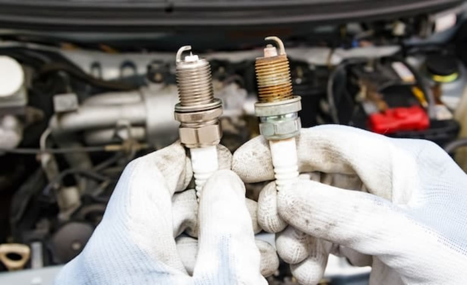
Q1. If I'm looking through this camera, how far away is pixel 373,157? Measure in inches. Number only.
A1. 11.0

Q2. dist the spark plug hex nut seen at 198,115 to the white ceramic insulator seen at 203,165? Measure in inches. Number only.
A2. 1.1

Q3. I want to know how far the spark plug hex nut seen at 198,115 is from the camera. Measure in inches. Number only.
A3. 10.5

